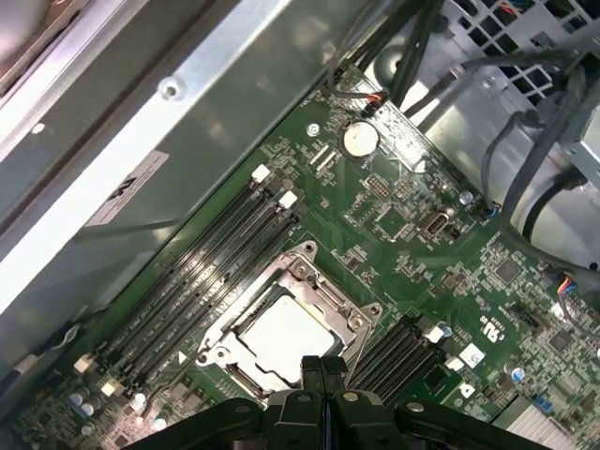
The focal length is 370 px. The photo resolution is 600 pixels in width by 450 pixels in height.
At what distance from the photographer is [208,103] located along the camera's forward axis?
0.369ft

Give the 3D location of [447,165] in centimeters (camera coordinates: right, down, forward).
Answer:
(9.0, -3.9, 22.4)

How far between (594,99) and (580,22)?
0.155ft

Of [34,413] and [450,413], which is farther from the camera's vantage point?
[34,413]

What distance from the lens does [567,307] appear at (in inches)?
9.25

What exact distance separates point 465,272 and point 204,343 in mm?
167

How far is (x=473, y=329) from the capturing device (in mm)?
234

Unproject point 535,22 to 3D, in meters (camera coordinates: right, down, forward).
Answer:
(0.118, -0.104, 0.183)

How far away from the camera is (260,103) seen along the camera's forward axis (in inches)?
6.37

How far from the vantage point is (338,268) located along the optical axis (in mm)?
228

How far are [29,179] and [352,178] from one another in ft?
0.579

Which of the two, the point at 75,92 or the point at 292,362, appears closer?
the point at 75,92

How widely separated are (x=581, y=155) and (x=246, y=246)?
0.551 ft

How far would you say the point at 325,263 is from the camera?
22.8 cm

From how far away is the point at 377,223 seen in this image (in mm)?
227

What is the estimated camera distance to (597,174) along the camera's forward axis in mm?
150

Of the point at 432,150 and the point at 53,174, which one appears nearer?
the point at 53,174

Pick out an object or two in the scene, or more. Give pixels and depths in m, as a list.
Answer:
- cpu [282, 338]: 0.222 m
- motherboard socket [305, 272]: 0.221 m
